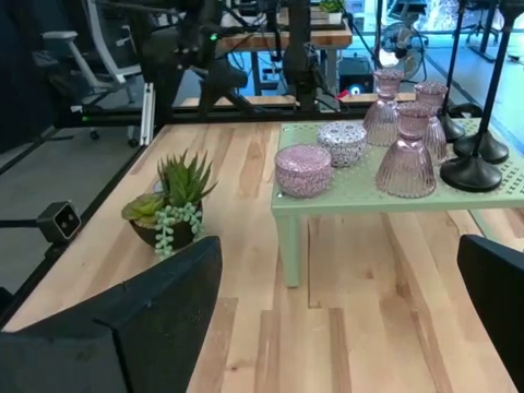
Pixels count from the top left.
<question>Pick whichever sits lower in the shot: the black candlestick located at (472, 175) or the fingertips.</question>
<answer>the fingertips</answer>
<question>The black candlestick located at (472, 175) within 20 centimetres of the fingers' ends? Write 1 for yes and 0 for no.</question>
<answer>0</answer>
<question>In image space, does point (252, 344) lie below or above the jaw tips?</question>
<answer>below</answer>
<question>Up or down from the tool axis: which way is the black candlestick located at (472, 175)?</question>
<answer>down</answer>
